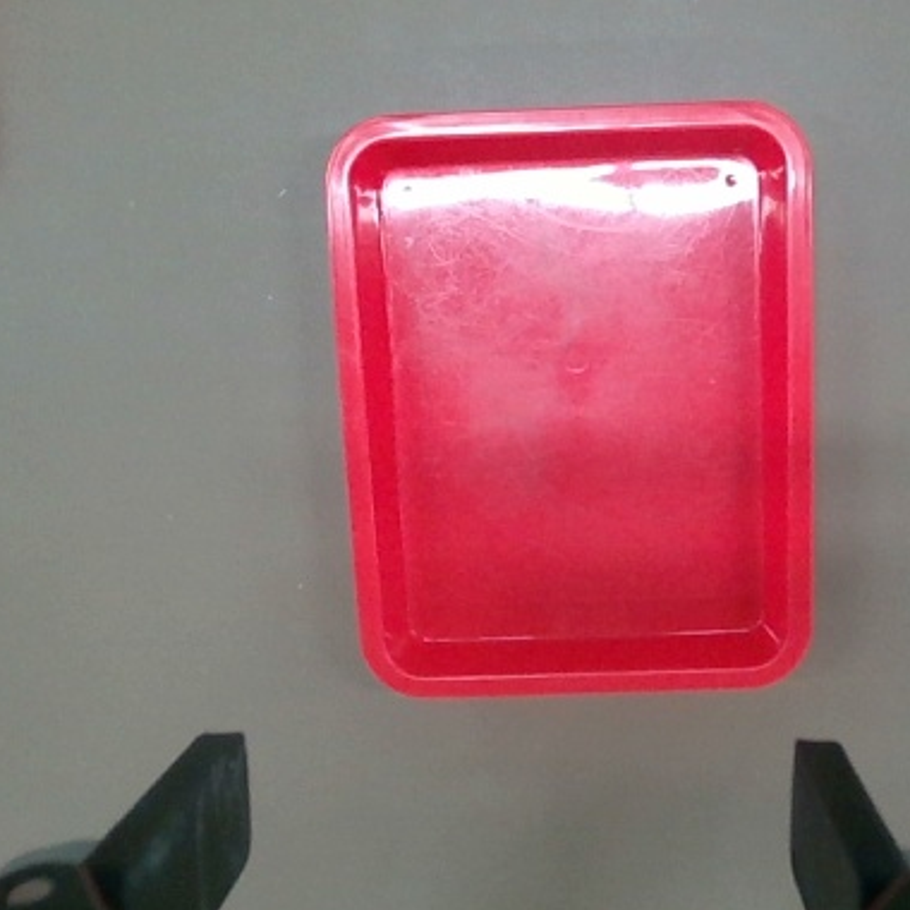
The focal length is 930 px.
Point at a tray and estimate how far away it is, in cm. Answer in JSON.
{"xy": [575, 288], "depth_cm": 53.8}
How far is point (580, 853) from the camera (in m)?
0.593
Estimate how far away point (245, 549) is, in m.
0.566
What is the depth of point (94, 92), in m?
0.527
